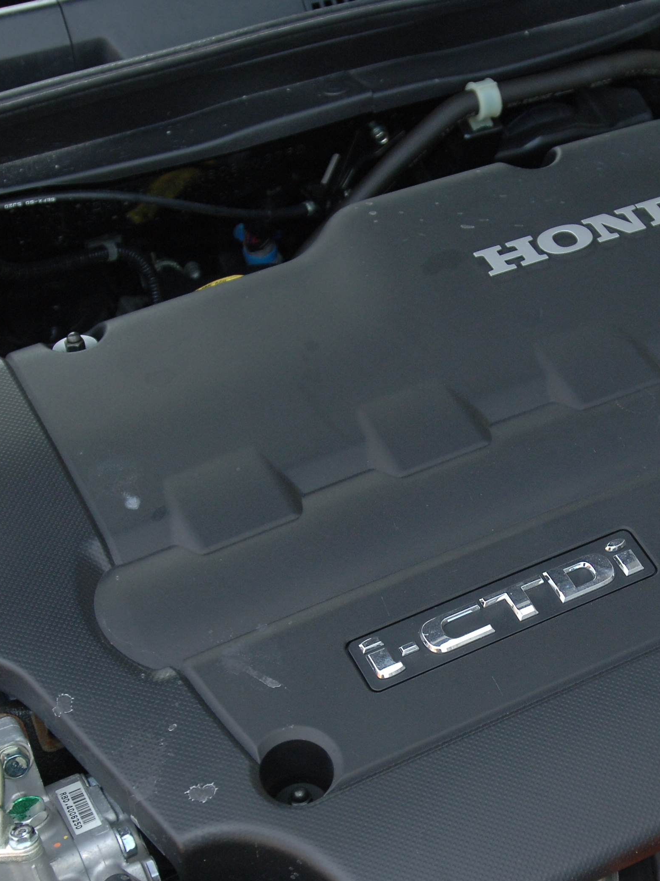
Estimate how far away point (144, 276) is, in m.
1.23
